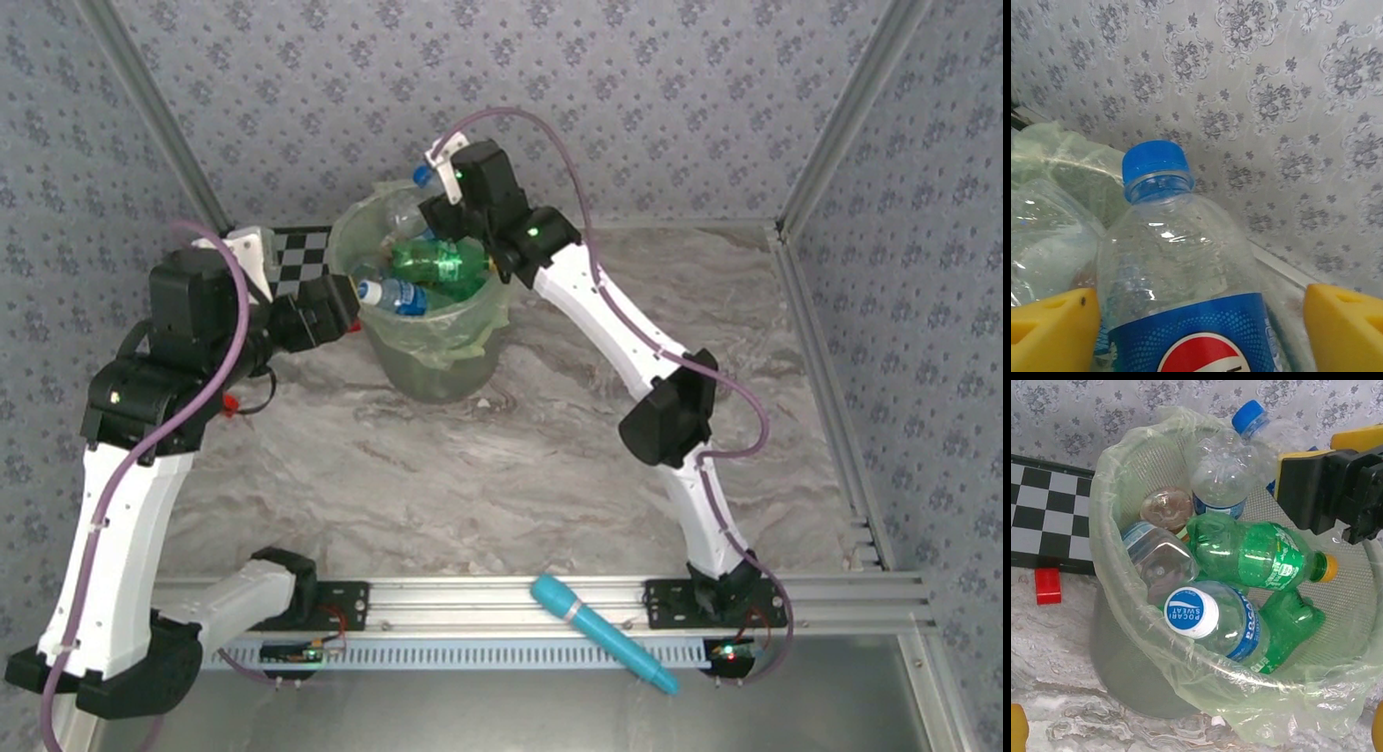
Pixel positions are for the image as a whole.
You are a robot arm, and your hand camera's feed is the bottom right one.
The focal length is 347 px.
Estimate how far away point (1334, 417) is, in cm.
58.5
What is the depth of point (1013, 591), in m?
0.477
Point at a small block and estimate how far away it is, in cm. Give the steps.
Pixel: (1048, 584)
Opposite edges: (1047, 568), (1049, 604)
Span in pixels = sqrt((1049 - 1047)^2 + (604 - 568)^2) = 36 px
True span: about 5.2 cm
Distance = focal length * true span / span in pixels = 347 * 5.2 / 36 = 50.1 cm
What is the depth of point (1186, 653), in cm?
21.4
